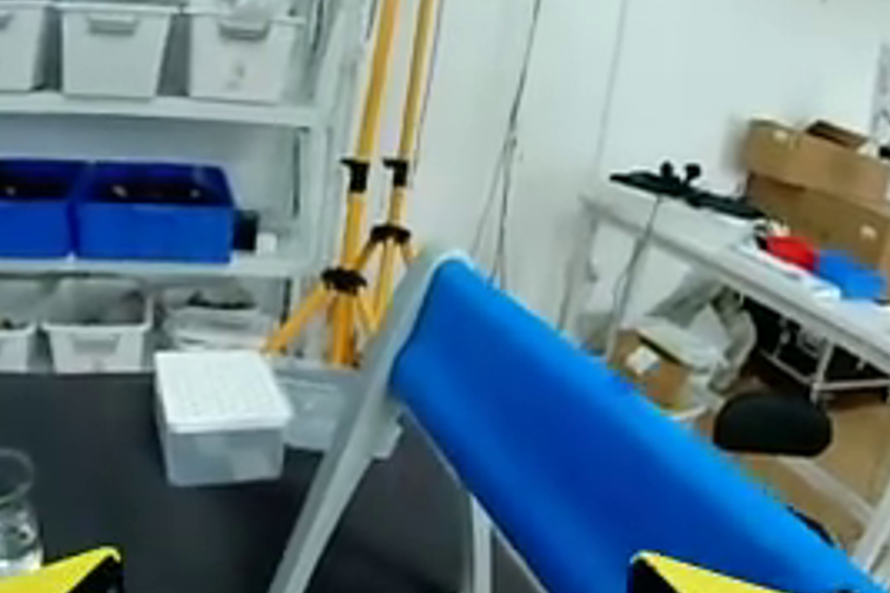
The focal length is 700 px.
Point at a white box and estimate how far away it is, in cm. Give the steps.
Location: (225, 411)
Edge pixels: (159, 419), (292, 413)
Size in pixels = sqrt((292 - 159)**2 + (419 - 413)**2) = 133 px
True size ~ 11.1 cm
Depth = focal length * true size / size in pixels = 700 * 11.1 / 133 = 58.4 cm
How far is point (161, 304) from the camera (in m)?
2.15
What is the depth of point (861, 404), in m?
2.84
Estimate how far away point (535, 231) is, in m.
2.81
